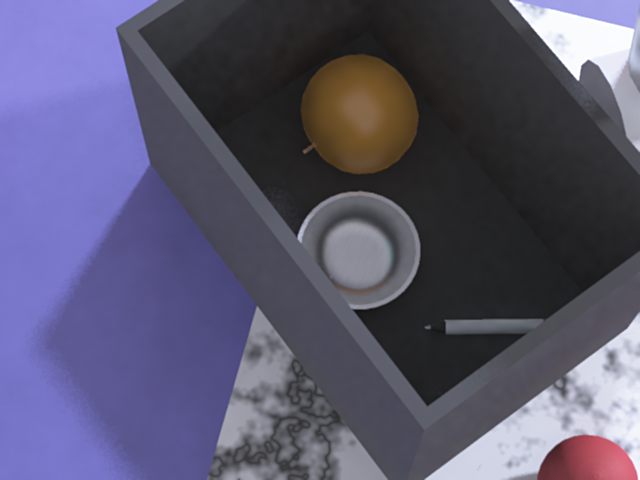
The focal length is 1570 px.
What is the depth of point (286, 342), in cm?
109.0
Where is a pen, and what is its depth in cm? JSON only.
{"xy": [486, 326], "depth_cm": 109.0}
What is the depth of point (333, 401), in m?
1.07
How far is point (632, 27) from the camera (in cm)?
117.9
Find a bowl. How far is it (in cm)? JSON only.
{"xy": [363, 247], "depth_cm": 111.4}
